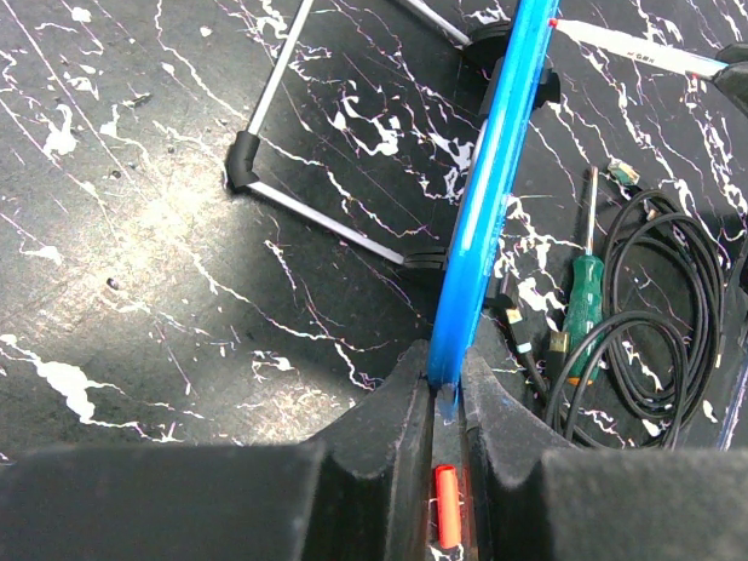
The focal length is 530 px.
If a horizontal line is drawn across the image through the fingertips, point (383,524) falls below it.
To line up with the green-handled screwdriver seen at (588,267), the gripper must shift right.
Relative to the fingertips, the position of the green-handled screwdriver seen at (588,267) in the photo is higher.
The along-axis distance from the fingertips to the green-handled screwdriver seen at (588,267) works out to 15.8 cm.
